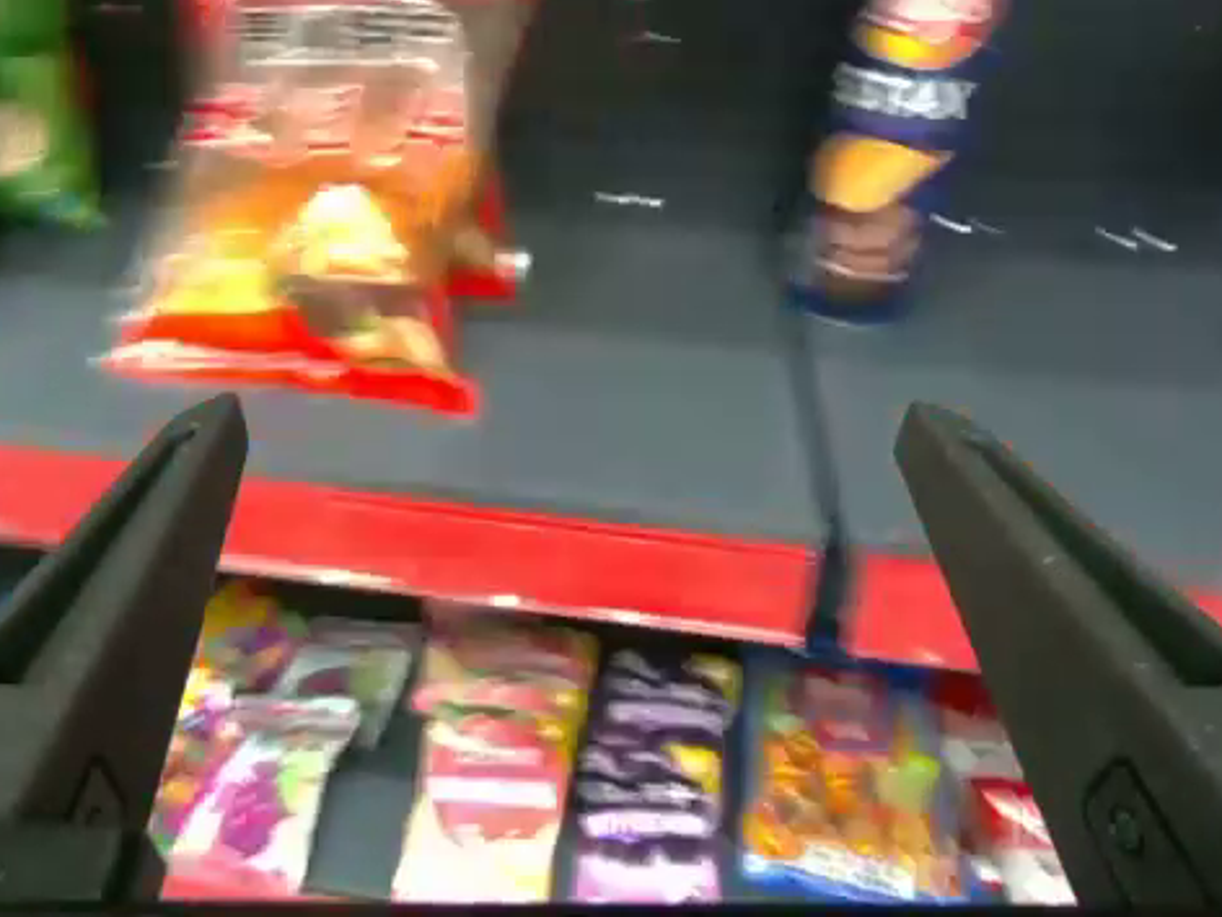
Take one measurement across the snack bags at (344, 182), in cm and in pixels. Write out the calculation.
True size ≈ 15.3 cm
Opposite edges: (181, 160), (471, 200)
Size in the image = √((471 - 181)² + (200 - 160)²) = 293 px
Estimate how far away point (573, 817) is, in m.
0.66
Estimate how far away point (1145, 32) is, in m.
0.47
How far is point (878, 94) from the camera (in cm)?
40.1
